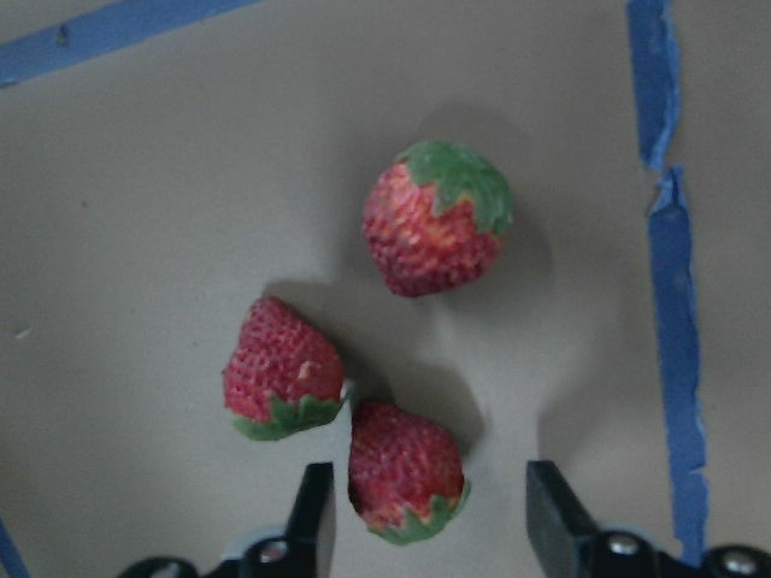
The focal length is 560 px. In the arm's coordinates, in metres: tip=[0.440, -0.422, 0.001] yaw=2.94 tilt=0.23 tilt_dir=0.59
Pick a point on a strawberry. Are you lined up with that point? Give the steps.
Strawberry: pixel (437, 210)
Spot straight below the gripper: (429, 492)
Offset right in the image ≈ 0.005 m
Offset up in the image ≈ 0.084 m
Image right, in the arm's axes = (cos(yaw), sin(yaw)) = (cos(2.94), sin(2.94)) = (-0.980, 0.200)
Image up, in the arm's axes = (-sin(yaw), cos(yaw)) = (-0.200, -0.980)
Move = offset right * image right + offset up * image up = 0.005 * (-0.980, 0.200) + 0.084 * (-0.200, -0.980) = (-0.022, -0.081) m
New position = tip + move = (0.440, -0.422) + (-0.022, -0.081) = (0.418, -0.503) m
Distance to move = sqrt((-0.022)^2 + (-0.081)^2) = 0.084 m
Lined up (within 0.02 m)? 0.084 >= 0.02, so no
